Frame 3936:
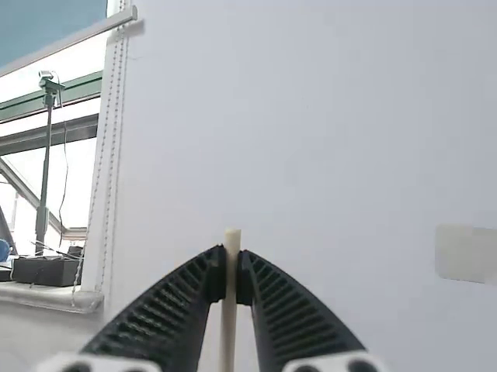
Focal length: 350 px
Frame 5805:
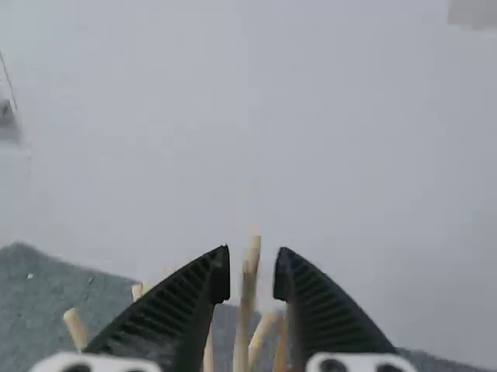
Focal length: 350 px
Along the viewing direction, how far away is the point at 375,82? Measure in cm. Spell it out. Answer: Thirty centimetres.
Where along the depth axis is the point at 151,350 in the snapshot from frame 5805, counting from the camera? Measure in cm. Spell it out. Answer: Eight centimetres.
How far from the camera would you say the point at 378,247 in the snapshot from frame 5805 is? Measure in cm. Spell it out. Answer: Thirty-seven centimetres.
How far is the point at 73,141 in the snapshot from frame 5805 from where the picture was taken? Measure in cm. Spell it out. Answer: Forty-five centimetres.
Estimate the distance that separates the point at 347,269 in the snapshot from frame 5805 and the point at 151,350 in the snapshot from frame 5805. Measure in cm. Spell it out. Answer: Thirty-five centimetres.
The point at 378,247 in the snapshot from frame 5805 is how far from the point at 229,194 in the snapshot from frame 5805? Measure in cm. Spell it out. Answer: Seventeen centimetres.
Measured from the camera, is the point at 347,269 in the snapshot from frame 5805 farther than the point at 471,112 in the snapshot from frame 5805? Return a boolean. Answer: True
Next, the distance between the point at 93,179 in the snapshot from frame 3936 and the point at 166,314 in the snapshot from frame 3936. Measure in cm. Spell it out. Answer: Sixty-three centimetres.
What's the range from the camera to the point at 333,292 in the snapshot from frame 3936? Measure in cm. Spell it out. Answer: Forty-four centimetres.
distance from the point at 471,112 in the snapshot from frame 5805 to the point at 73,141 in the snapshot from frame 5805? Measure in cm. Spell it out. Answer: Forty-four centimetres.
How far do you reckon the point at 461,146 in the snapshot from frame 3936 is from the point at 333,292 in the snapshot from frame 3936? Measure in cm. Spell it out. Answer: Twenty-two centimetres.
